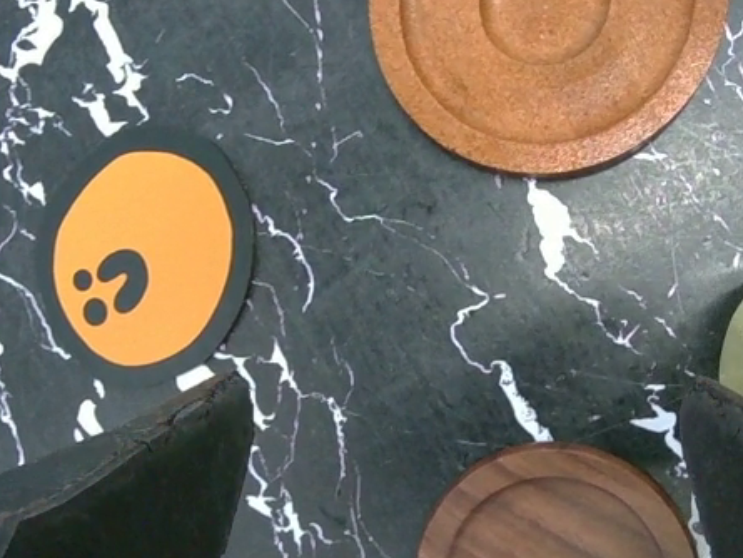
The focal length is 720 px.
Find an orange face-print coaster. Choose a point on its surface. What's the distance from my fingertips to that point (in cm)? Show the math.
Where the fingertips would meet: pixel (464, 390), depth ≈ 14.9 cm
Orange face-print coaster: pixel (147, 239), depth ≈ 24.9 cm
Ahead = object depth - fingertip depth = 24.9 - 14.9 = 10.0 cm
Right of the fingertips ≈ -11.1 cm
Down from the fingertips ≈ -4.0 cm
Distance = √(ahead² + right² + down²) = √(10.0² + (-11.1)² + (-4.0)²) = 15.5 cm
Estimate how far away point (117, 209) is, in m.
0.25
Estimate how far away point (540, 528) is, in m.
0.23
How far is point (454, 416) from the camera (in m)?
0.24
